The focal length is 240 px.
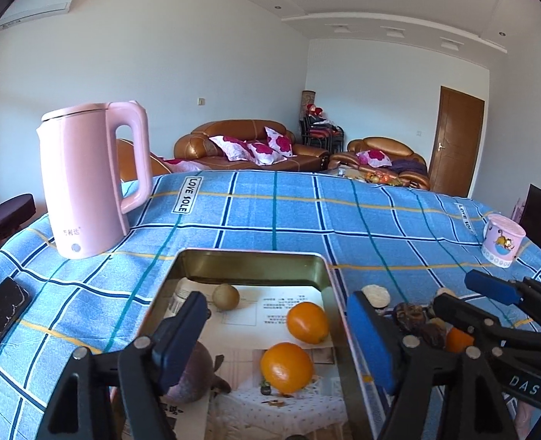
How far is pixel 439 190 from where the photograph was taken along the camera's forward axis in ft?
11.138

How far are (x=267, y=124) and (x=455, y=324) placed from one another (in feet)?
11.320

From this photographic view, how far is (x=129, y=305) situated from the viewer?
7.86 inches

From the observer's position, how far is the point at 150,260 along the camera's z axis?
27.4 centimetres

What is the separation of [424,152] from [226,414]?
443.4 cm

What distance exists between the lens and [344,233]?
35.6 cm

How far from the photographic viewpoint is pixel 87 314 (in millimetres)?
174

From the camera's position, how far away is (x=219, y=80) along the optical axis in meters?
2.563

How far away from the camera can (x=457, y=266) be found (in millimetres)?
293

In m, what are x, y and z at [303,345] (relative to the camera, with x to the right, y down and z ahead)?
(0.028, 0.108, 0.181)

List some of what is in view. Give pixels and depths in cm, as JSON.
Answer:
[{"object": "purple fruit", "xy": [196, 374], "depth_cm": 11.6}, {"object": "small brown fruit", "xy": [225, 296], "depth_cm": 21.0}, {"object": "tin", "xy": [253, 257], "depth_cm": 23.7}]

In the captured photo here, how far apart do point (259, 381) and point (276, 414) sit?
3.1 cm

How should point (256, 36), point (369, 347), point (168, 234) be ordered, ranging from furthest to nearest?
point (256, 36), point (168, 234), point (369, 347)

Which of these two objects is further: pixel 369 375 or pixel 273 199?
pixel 273 199

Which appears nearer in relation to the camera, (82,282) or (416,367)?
(416,367)

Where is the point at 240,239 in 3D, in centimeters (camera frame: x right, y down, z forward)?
(-4.4, 2.8, 33.4)

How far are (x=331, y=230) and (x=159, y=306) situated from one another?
27.3 centimetres

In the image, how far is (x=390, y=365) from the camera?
0.212ft
